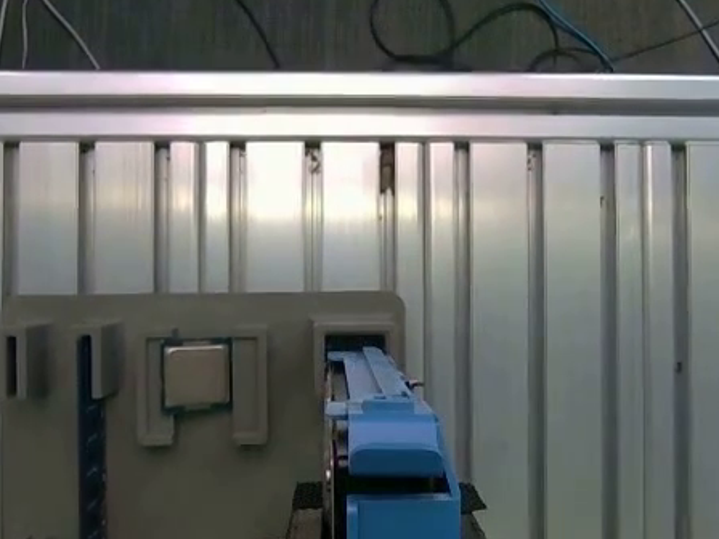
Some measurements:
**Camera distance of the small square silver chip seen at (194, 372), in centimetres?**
31.5 centimetres

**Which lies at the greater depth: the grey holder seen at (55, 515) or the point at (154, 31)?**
the point at (154, 31)

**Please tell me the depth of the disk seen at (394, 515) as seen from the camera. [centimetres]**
12.1 centimetres

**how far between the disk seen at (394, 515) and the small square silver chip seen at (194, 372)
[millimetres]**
214 millimetres

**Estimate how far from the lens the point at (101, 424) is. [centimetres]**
31.8 centimetres

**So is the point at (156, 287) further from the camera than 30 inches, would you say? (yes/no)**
no

